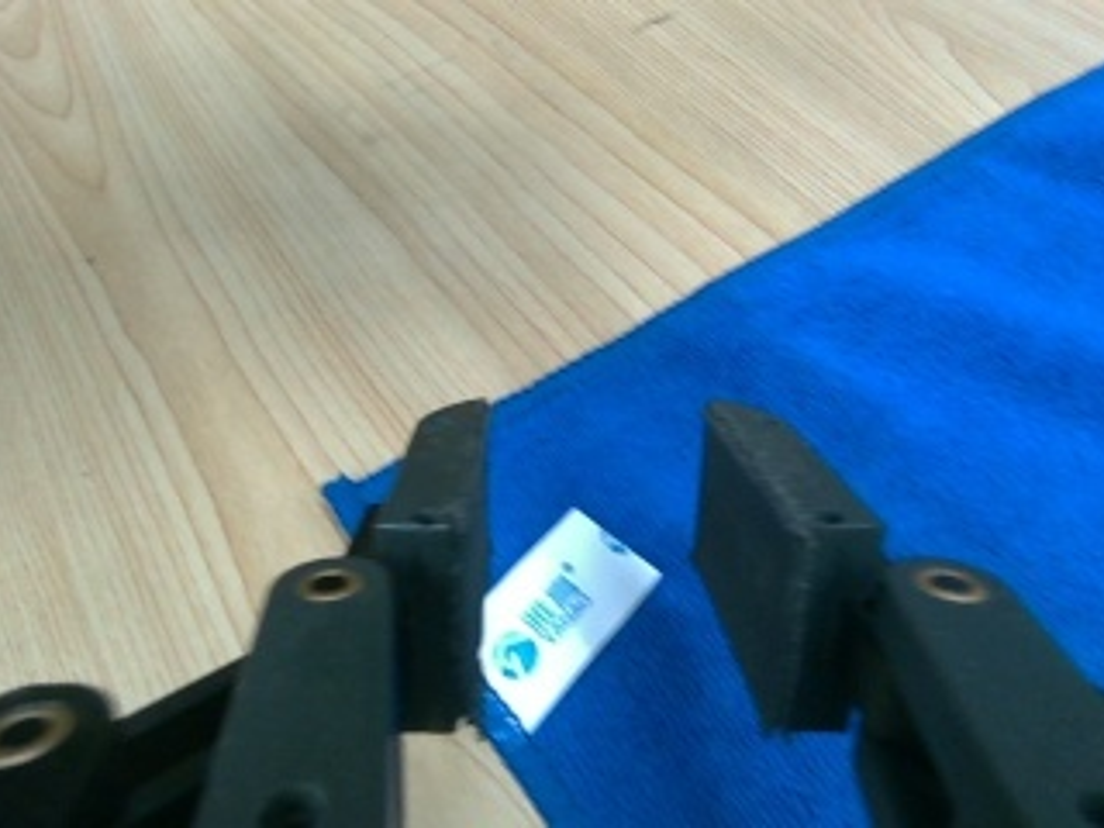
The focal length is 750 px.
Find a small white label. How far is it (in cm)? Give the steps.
Location: (567, 595)
Opposite edges: (493, 683), (615, 538)
Size in pixels = √((615 - 493)² + (683 - 538)²) = 189 px
Physical size ≈ 3.4 cm
Depth = focal length × physical size / size in pixels = 750 × 3.4 / 189 = 13.5 cm
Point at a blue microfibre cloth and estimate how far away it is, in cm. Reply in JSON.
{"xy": [998, 336], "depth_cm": 16.3}
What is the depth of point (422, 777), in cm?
12.3
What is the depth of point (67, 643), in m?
0.138
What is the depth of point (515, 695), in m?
0.126
